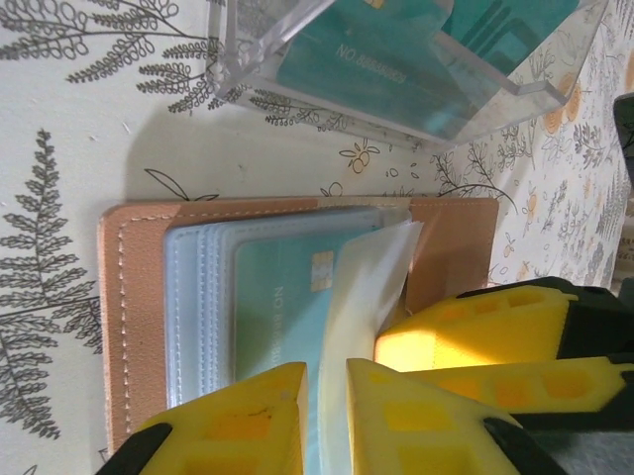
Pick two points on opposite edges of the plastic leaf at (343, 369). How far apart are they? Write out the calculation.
True span ≈ 7.4 cm
Edge pixels: (319, 455), (384, 227)
Span in pixels = √((384 − 319)² + (455 − 227)²) = 237 px
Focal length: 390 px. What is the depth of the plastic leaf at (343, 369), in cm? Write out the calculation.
Depth = focal length × true span ÷ span in pixels = 390 × 7.4 ÷ 237 = 12.2 cm
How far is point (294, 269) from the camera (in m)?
0.098
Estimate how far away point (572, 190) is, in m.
0.312
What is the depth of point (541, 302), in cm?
12.2
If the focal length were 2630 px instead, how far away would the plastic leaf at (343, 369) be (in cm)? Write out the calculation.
Depth = focal length × true span ÷ span in pixels = 2630 × 7.4 ÷ 237 = 82.1 cm
